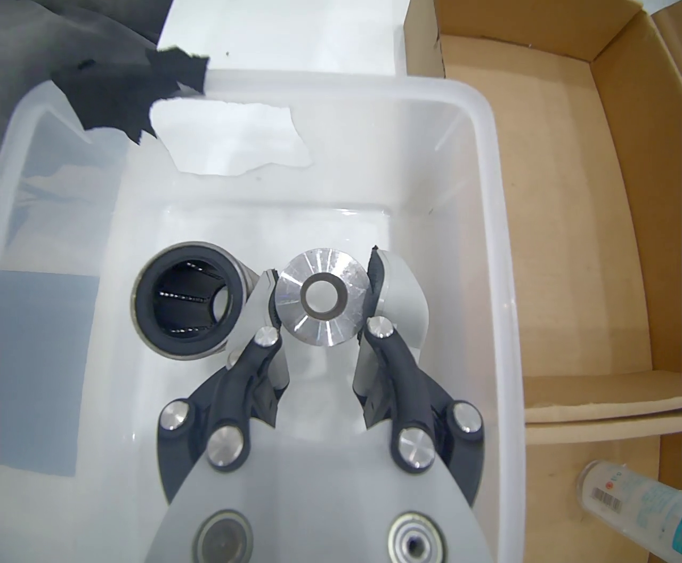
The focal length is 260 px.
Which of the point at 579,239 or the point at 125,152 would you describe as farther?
the point at 579,239

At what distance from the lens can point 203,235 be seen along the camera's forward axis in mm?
187

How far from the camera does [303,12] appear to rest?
23.1cm

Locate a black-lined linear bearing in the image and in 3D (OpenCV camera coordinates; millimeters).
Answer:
[184, 302], at (-80, 17, 136)

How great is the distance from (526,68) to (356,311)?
0.987 feet

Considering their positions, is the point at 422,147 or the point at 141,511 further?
the point at 141,511

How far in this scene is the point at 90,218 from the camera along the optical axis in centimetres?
14.6

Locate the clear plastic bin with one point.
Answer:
[479,213]

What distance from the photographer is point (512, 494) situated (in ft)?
0.249

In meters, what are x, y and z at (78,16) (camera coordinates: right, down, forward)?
(-0.321, -0.322, 0.272)

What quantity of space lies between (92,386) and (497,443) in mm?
233

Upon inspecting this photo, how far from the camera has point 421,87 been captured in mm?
98

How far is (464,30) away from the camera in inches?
8.78

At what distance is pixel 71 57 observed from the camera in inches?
10.16

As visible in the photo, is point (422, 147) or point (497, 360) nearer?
point (497, 360)

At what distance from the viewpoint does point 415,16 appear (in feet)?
0.615

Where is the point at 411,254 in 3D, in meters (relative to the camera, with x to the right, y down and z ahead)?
(0.051, -0.010, 0.168)

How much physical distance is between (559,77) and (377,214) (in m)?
0.243

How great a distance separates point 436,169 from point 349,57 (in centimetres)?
17.3
